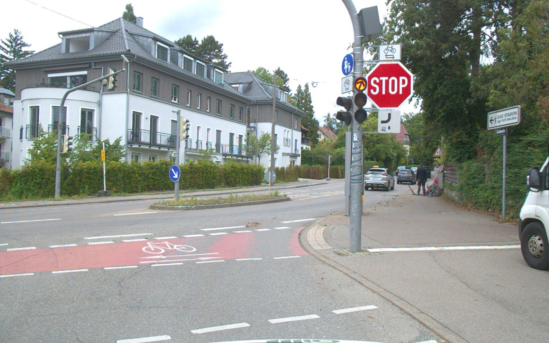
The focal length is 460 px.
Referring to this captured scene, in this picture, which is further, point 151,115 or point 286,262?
point 151,115

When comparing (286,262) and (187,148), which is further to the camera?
(187,148)

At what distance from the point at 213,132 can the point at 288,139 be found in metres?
20.0

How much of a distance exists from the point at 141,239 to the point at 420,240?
6012 millimetres

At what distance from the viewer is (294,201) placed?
21.5 m

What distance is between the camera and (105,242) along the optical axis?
9.38m

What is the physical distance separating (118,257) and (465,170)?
14243mm

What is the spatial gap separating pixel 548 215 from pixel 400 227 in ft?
17.3

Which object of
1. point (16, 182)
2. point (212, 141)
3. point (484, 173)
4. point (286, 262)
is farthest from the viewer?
point (212, 141)

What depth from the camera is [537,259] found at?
24.6 ft

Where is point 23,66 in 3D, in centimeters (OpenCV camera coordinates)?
(-2142, -821, 3875)

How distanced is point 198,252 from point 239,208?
8961 millimetres

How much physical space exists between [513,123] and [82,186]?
73.3 ft

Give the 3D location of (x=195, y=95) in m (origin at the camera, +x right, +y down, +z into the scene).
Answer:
(-7.93, -6.66, 43.78)

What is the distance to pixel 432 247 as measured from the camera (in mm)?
9179

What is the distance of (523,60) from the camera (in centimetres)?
1480

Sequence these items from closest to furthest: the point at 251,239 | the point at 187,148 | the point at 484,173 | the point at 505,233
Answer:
the point at 251,239 → the point at 505,233 → the point at 484,173 → the point at 187,148

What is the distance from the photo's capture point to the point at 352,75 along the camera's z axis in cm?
896

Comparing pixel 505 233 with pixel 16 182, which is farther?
pixel 16 182

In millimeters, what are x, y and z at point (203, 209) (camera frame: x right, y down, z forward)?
(-2815, 1434, 17136)

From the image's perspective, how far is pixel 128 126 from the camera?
3523 cm

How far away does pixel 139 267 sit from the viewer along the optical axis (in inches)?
277

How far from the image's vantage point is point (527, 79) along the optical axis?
13121 millimetres
